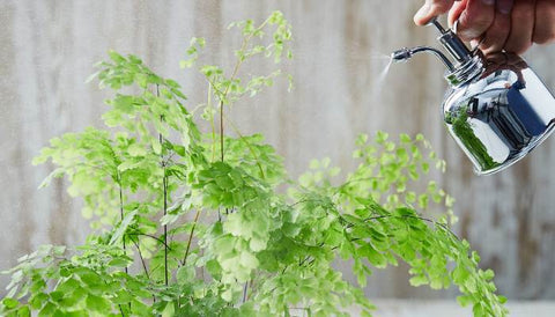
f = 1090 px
Tell me the distance from the camera to the plant stem at (163, 186). Give it in millimeters.
903 millimetres from the camera.
I'm curious how long the spout nozzle at (417, 50) is. Give it in millimeters.
Maybe 43 millimetres.
Would you mind estimating how wide the plant stem at (163, 186) is? Give it in millimeters.
That'd be about 2 millimetres.
